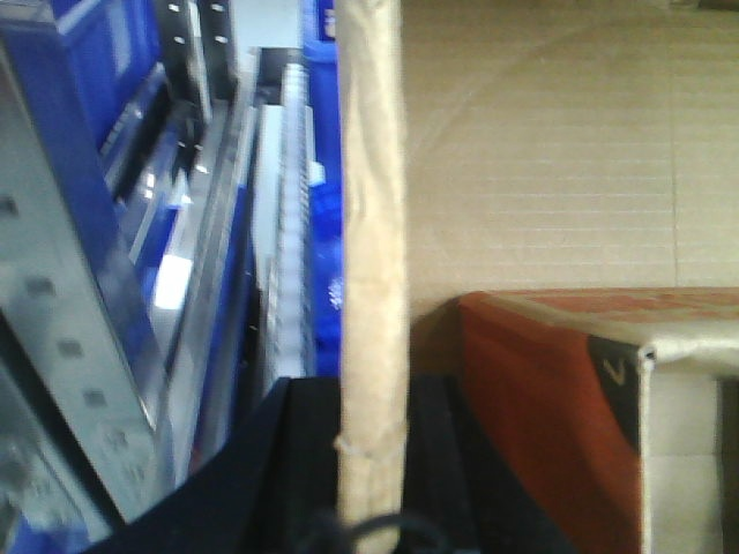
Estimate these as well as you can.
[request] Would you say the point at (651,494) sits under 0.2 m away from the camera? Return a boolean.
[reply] False
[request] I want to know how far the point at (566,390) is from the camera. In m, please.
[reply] I'd say 0.161 m.
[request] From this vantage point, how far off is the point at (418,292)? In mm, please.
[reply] Approximately 258 mm.
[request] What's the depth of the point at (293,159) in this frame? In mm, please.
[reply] It's 711 mm away.
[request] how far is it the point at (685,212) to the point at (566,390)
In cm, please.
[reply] About 15.6 cm.
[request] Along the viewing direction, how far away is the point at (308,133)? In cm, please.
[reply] It's 79.0 cm away.
